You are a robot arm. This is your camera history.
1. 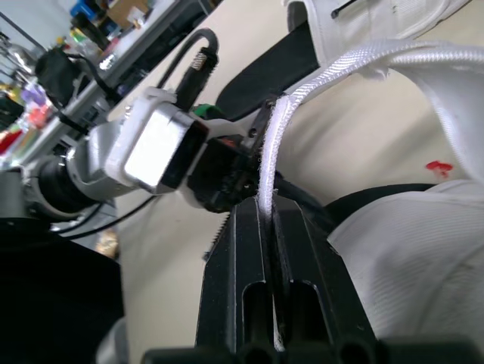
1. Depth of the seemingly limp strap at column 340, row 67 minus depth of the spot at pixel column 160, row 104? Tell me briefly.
Close to -4.8cm.
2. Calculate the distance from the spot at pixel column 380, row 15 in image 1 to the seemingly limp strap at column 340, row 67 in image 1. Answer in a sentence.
It's about 19.0cm.
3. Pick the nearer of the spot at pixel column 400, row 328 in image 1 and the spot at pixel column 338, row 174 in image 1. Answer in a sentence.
The closer one is the spot at pixel column 400, row 328 in image 1.
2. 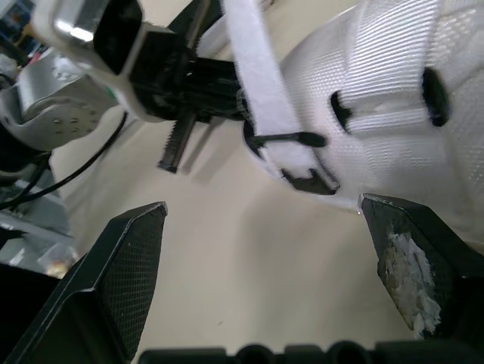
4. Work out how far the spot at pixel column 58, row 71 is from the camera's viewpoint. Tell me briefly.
22.4cm.
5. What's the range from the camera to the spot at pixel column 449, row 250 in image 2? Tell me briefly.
Roughly 6.2cm.
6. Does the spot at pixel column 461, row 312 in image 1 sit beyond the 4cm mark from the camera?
Yes
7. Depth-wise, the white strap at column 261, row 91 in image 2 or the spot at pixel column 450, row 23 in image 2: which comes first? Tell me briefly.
The spot at pixel column 450, row 23 in image 2.
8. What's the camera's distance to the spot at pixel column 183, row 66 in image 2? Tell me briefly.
Close to 17.5cm.
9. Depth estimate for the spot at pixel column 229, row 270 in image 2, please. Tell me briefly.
Estimated at 16.7cm.
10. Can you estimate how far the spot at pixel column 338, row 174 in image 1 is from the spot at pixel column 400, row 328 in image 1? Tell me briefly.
Estimated: 14.1cm.
